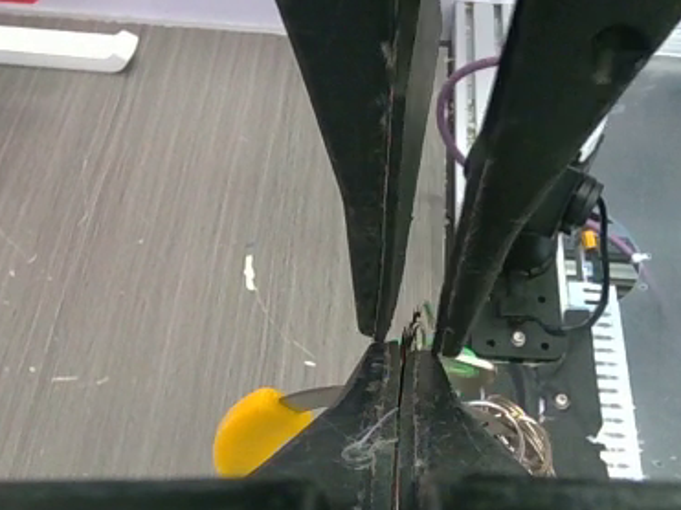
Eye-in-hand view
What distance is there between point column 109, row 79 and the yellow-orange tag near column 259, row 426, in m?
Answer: 0.570 meters.
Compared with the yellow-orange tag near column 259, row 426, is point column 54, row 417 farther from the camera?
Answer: Yes.
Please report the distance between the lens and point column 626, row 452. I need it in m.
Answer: 0.475 meters.
